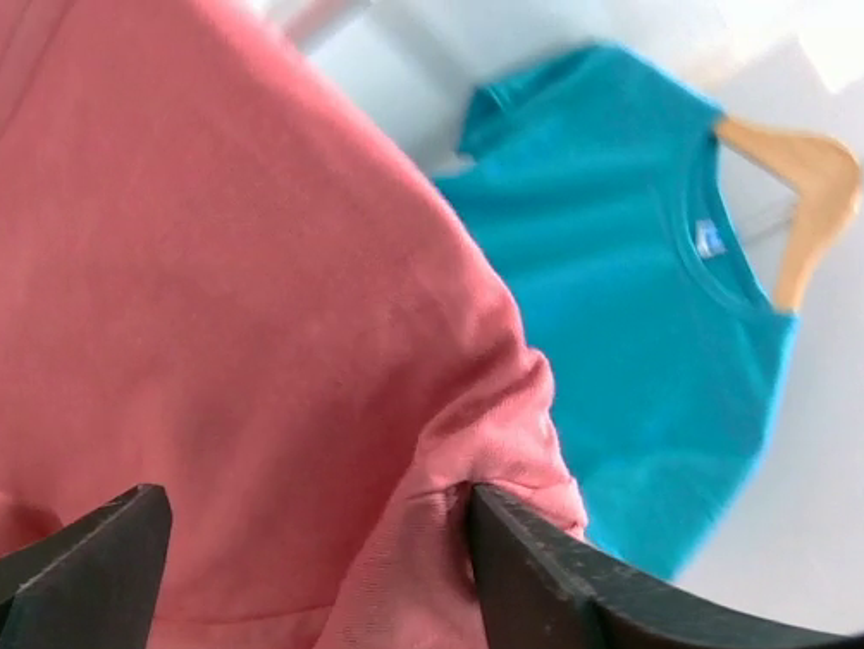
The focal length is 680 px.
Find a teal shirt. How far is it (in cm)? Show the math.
Location: (589, 198)
Edges: (542, 63), (730, 499)
Size in the image = √((730 − 542)² + (499 − 63)²) = 475 px
Real size ≈ 46.7 cm
Depth = focal length × real size / size in the image = 680 × 46.7 / 475 = 66.9 cm
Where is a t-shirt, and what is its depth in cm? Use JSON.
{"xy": [123, 257], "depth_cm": 16.5}
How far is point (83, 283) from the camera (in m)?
0.170
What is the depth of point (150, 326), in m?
0.167
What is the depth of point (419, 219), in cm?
13.9
